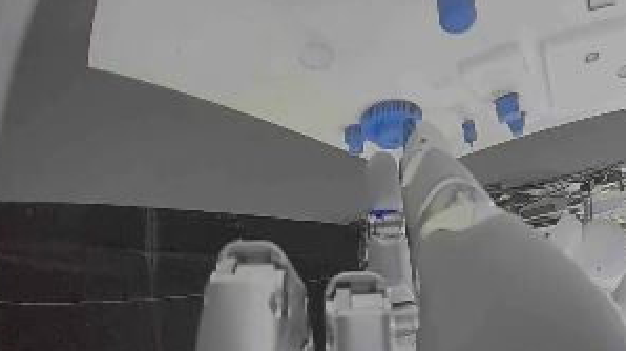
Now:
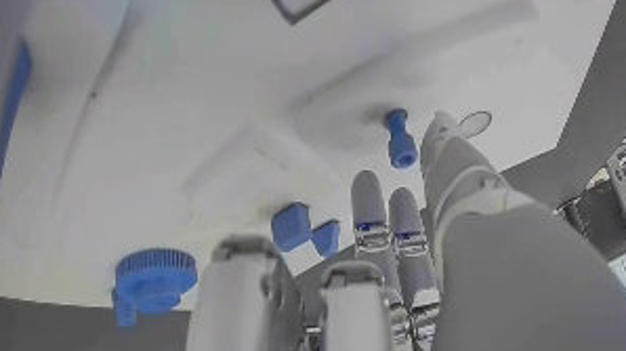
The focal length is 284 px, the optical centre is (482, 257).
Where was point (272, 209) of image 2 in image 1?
[499, 92]
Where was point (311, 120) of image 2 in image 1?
[551, 46]
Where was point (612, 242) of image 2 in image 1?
out of view
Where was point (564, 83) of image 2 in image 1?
out of view
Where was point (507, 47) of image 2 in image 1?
out of view
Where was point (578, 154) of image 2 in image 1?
out of view
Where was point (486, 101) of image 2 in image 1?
out of view
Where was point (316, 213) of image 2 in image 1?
[518, 103]
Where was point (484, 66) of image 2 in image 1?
out of view
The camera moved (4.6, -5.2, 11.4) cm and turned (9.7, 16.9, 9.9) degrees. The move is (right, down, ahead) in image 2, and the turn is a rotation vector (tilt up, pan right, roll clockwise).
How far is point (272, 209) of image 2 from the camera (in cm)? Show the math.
In image 1: (499, 92)
Lens distortion: too large to triangulate
Estimated depth ~ 13.7 cm
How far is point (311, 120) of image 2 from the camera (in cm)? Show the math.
In image 1: (551, 46)
Lens distortion: too large to triangulate
Estimated depth ~ 10.5 cm
